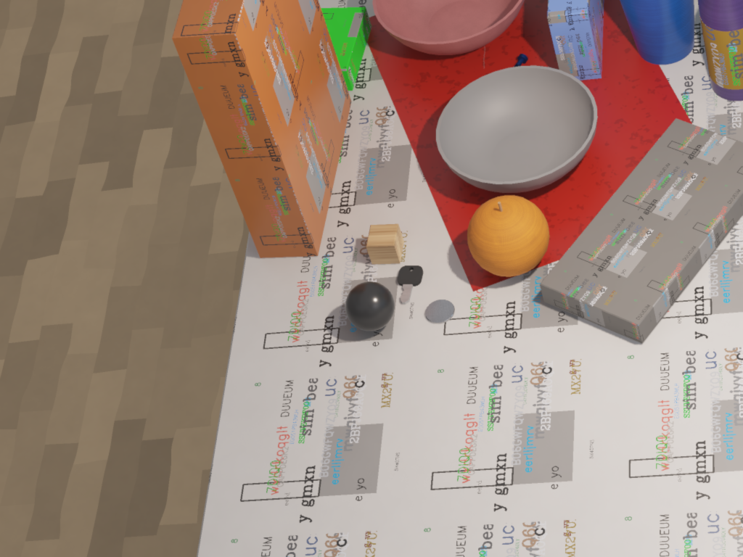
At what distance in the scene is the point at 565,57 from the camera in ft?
6.720

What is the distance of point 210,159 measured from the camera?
11.205ft

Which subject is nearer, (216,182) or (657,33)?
(657,33)

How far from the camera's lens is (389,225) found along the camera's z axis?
197.0 cm

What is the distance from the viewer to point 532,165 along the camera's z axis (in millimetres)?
2007

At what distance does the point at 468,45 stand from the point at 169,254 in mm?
1296

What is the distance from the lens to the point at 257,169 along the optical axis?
1921 millimetres

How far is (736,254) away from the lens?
1.892m

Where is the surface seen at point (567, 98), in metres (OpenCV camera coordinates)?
(0.177, -0.163, 2.027)

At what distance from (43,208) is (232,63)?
165.3cm

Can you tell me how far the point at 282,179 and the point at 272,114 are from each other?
2.68 inches

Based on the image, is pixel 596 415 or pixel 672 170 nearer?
pixel 596 415

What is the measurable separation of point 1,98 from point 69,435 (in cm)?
73.7

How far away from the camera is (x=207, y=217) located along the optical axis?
3.335 meters

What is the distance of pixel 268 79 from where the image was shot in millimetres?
1878

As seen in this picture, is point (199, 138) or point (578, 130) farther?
point (199, 138)

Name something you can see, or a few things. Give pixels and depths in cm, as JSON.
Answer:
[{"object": "bowl", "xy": [517, 128], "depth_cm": 204.1}, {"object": "box", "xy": [652, 233], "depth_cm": 189.5}]

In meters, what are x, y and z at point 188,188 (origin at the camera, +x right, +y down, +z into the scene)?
(-0.277, -0.136, 3.385)
